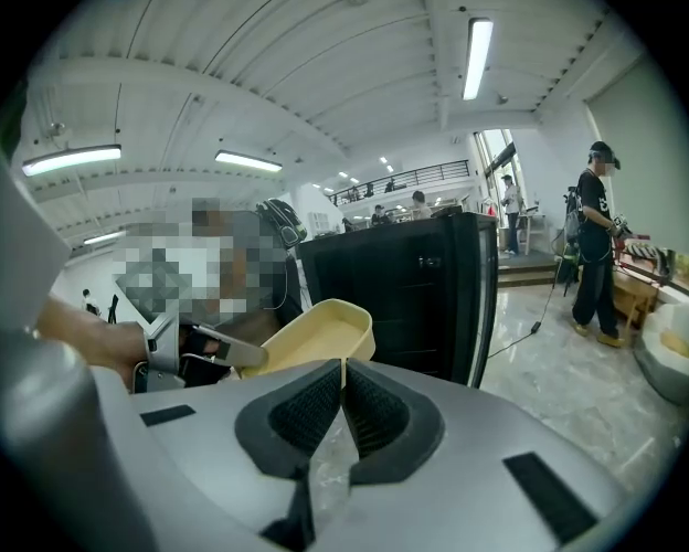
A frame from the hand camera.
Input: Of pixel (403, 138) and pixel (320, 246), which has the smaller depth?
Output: pixel (320, 246)
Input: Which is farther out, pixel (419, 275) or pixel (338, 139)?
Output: pixel (338, 139)
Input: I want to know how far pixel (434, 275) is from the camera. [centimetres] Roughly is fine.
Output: 41
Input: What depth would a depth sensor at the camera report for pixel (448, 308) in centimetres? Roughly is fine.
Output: 36
